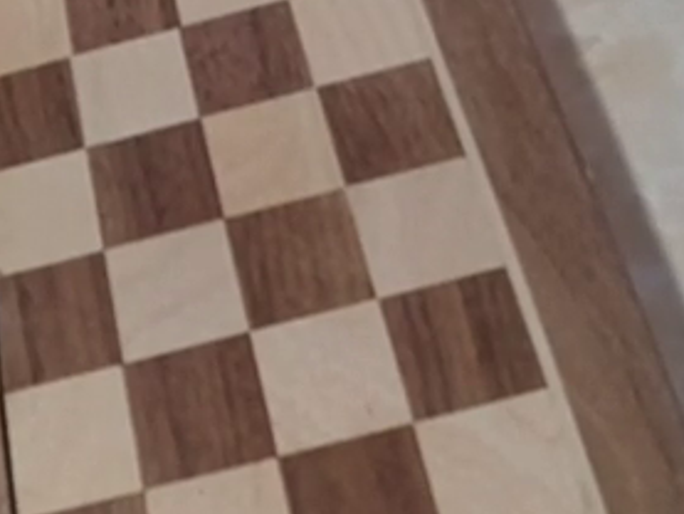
Give me the depth of point 312,221. Give it in millimeters. Answer in JSON. Answer: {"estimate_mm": 294}
So how far away from us is point 223,305 in this picture, in millimeters? Answer in JSON. Answer: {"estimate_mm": 286}
What's the distance from my viewpoint to point 70,473, in millimeters? Answer in JSON. Answer: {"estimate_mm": 270}
how far away is point 70,473 from point 322,203
Give it in millimeters. Answer in JSON. Answer: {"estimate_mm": 85}
how far away is point 248,21 from the camera in this shot
Give it in millimeters. Answer in JSON. Answer: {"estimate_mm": 325}
